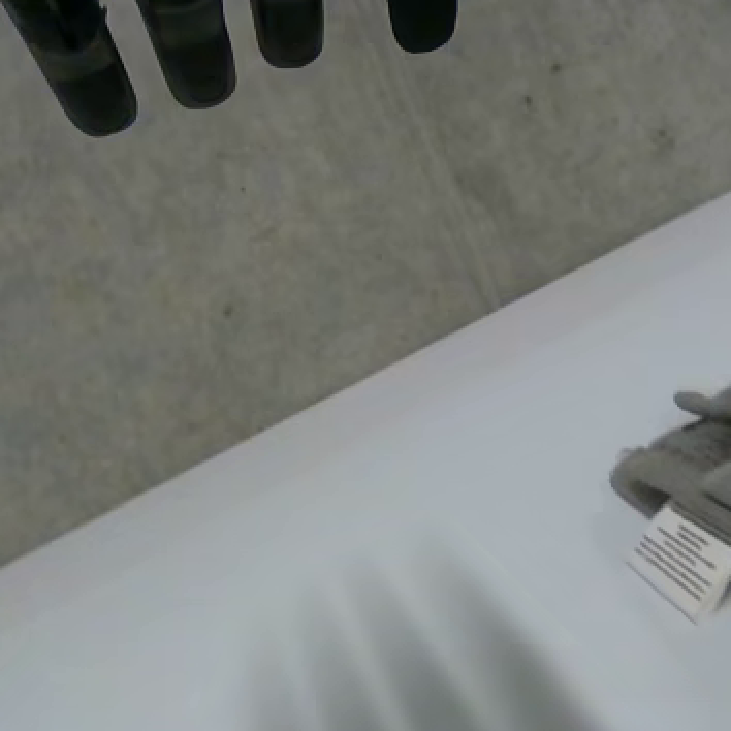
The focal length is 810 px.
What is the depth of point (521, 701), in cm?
23.9
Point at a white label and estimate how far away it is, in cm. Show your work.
Location: (682, 558)
Opposite edges: (664, 595), (704, 530)
Size in the image = sqrt((704 - 664)^2 + (595 - 530)^2) = 76 px
Physical size ≈ 2.4 cm
Distance from the camera = focal length * physical size / size in the image = 810 * 2.4 / 76 = 25.6 cm
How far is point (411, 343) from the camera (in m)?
0.695
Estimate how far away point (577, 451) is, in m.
0.381
